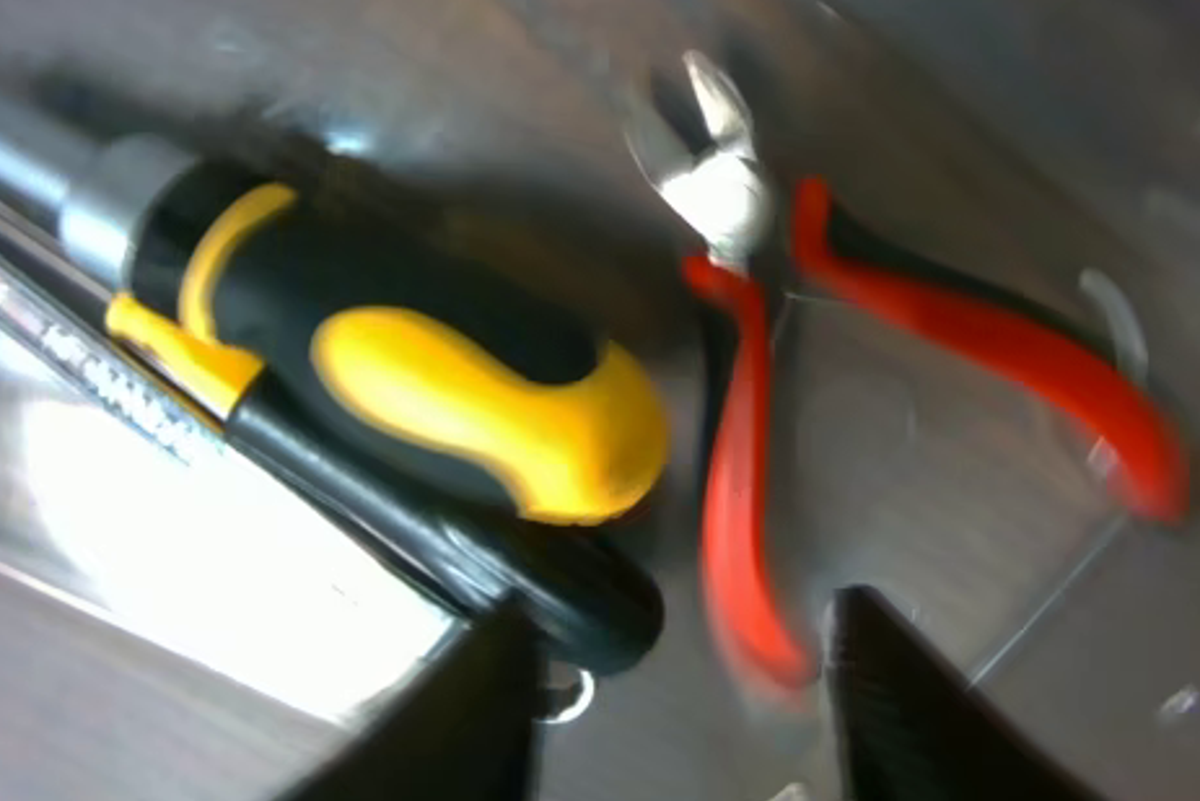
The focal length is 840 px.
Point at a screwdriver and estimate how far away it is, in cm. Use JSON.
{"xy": [423, 392], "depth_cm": 11.9}
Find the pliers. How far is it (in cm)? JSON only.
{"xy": [955, 309], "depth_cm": 14.2}
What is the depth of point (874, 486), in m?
0.156
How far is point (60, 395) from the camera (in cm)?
14.5
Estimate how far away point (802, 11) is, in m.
0.128
